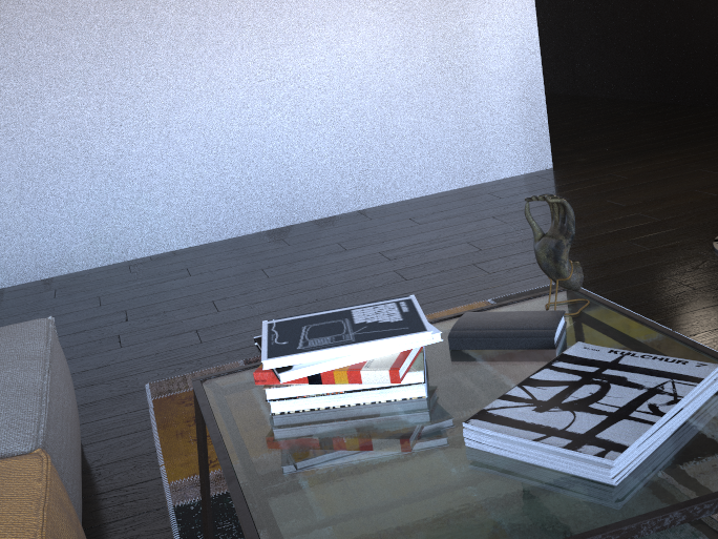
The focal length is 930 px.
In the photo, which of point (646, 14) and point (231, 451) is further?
point (646, 14)

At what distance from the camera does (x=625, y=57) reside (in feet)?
22.3

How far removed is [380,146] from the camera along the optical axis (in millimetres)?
4661

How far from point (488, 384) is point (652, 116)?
16.4ft

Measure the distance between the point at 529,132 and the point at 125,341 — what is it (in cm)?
256

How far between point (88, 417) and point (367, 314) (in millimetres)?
1372

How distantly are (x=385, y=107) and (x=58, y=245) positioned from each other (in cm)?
172

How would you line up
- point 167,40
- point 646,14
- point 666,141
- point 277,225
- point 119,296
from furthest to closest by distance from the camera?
point 646,14
point 666,141
point 277,225
point 167,40
point 119,296

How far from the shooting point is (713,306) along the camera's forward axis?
274 centimetres

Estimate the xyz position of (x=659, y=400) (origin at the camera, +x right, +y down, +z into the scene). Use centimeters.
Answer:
(39, 17, 125)

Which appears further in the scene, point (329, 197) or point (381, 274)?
point (329, 197)

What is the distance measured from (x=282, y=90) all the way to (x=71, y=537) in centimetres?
328

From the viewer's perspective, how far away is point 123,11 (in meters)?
4.16

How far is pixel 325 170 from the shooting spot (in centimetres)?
460

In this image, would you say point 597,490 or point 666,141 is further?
point 666,141

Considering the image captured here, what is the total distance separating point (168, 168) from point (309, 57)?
864mm

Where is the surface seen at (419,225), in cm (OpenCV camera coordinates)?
(27, -20, 420)

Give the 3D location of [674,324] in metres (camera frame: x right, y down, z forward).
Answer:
(0.88, 0.15, 2.65)

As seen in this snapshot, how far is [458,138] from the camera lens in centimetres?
477

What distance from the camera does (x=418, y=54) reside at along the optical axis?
4.61m

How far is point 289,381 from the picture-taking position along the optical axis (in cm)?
145

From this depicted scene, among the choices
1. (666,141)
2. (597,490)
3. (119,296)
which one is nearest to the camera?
(597,490)

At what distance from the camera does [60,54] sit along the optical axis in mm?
4120
